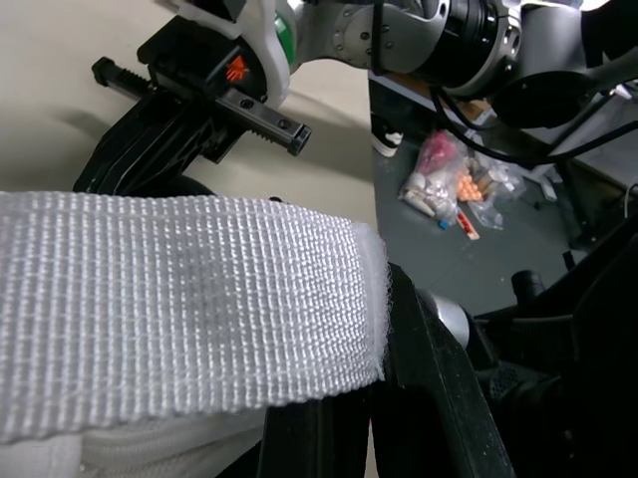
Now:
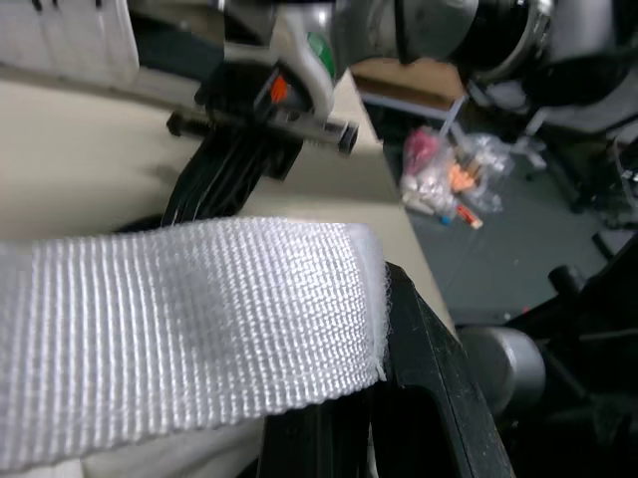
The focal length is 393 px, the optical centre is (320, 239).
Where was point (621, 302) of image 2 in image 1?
[566, 308]
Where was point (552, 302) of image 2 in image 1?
[512, 305]
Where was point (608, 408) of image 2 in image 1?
[509, 371]
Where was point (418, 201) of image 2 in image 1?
[421, 200]
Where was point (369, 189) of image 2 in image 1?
[347, 132]
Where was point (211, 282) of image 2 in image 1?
moved
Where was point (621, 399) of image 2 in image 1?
[524, 368]
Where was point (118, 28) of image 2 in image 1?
out of view
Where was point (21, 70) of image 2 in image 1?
out of view
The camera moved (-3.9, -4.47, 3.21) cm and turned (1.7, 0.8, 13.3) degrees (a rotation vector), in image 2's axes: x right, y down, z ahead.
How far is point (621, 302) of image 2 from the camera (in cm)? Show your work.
Match in image 1: (566, 308)
Lens distortion: small
With the camera's turn undone = (566, 308) rotated by (-1.7, -0.8, -13.3) degrees = (570, 262)
Parallax in x = 570 − 621 = -51 px
Pixels from centre = 570 − 320 = 250 px
Depth = (focal length × move right − pixels from centre × move ahead) ÷ parallax = (393 × (-3.9) − 250 × 3.21) ÷ (-51) = (-1532.7 − 802.5) ÷ (-51) = -2335.2 ÷ (-51) = 45.8 cm
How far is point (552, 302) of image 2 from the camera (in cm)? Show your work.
Match in image 1: (512, 305)
Lens distortion: small
With the camera's turn undone = (512, 305) rotated by (-1.7, -0.8, -13.3) degrees = (517, 271)
Parallax in x = 517 − 552 = -35 px
Pixels from centre = 517 − 320 = 197 px
Depth = (focal length × move right − pixels from centre × move ahead) ÷ parallax = (393 × (-3.9) − 197 × 3.21) ÷ (-35) = (-1532.7 − 632.37) ÷ (-35) = -2165.07 ÷ (-35) = 61.9 cm
